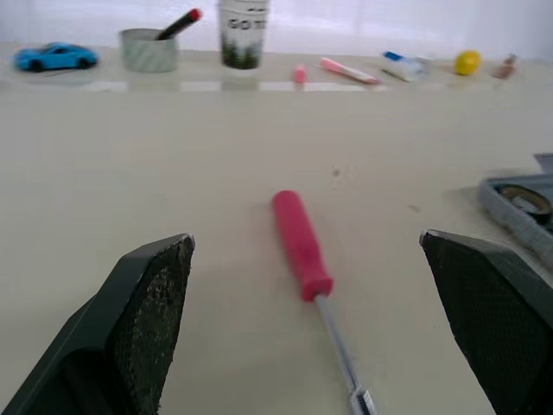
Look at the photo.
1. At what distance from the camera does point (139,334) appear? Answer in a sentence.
That's 6.5cm.
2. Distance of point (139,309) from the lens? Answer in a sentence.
The depth is 6.6cm.
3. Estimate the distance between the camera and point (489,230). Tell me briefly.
Depth: 25.0cm.
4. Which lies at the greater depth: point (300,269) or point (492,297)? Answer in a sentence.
That's point (300,269).
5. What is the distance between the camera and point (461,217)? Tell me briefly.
About 25.9cm from the camera.
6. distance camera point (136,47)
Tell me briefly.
About 46.9cm from the camera.
